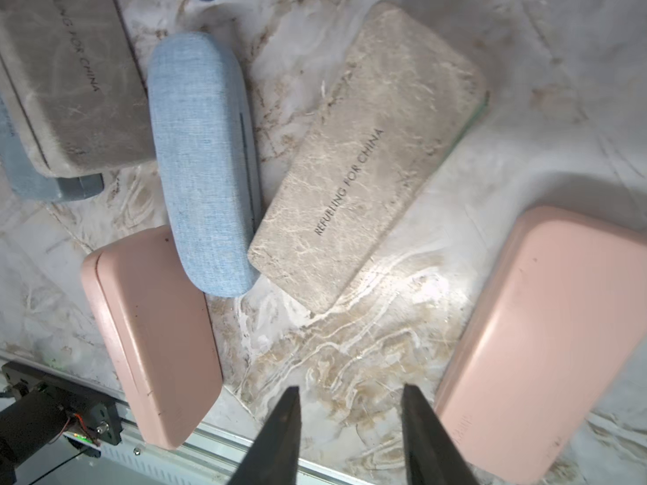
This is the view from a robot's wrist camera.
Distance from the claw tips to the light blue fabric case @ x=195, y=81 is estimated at 17.5cm.
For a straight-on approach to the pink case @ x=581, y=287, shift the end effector 11.2cm right and 0.0cm up.
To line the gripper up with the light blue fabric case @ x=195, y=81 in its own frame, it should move 9.1cm left and 8.5cm up.
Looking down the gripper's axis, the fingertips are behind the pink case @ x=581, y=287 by 5.9cm.
